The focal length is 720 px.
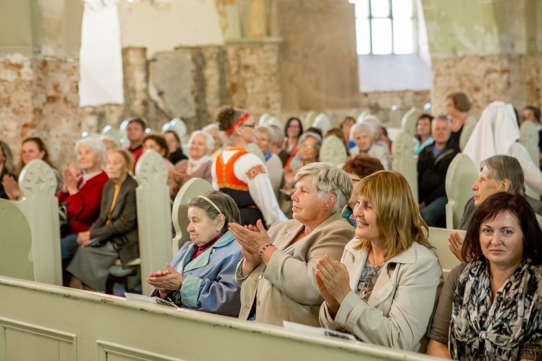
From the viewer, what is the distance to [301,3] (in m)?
14.9

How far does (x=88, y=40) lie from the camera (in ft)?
50.5

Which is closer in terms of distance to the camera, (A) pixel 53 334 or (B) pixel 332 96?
(A) pixel 53 334

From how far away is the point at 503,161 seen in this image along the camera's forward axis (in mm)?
3818

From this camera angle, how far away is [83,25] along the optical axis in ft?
50.7

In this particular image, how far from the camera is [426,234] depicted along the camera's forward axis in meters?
3.79

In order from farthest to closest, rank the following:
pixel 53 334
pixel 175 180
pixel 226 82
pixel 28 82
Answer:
pixel 226 82 → pixel 28 82 → pixel 175 180 → pixel 53 334

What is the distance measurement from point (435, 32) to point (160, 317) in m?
11.8

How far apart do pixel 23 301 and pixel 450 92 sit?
1135 cm

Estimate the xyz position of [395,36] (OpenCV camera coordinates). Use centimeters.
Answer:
(317, -365, 1838)

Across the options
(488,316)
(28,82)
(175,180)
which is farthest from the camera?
(28,82)

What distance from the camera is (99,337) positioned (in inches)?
113

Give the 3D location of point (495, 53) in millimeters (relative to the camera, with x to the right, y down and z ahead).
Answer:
(4068, -2298, 13078)

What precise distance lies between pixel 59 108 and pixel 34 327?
20.9 feet

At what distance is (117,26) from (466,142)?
31.9 feet

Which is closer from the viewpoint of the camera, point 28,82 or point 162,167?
point 162,167

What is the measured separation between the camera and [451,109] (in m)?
7.63

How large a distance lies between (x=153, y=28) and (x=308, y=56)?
3.36 metres

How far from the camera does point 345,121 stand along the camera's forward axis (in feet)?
37.5

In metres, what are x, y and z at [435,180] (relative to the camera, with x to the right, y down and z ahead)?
(1.59, 0.00, 6.99)

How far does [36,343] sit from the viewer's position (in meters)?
3.11

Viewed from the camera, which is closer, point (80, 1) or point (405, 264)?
point (405, 264)

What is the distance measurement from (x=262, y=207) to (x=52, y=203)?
163cm
